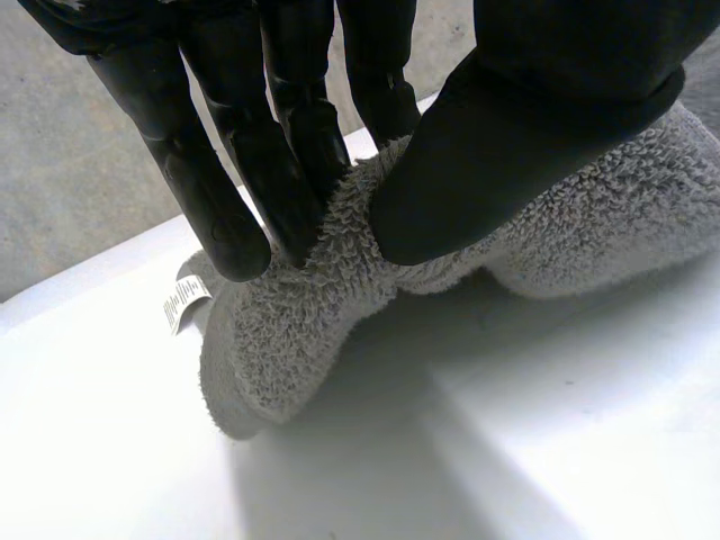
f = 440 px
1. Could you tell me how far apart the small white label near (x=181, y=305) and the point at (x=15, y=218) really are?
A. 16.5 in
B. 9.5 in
A. 16.5 in
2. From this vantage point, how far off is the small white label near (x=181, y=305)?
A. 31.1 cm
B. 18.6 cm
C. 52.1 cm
A. 31.1 cm
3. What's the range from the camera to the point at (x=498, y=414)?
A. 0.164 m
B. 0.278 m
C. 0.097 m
A. 0.164 m
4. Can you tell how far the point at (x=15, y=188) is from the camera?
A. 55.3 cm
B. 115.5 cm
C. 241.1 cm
A. 55.3 cm
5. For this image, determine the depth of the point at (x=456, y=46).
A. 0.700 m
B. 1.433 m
A. 0.700 m
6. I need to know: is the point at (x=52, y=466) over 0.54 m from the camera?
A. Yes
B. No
B. No
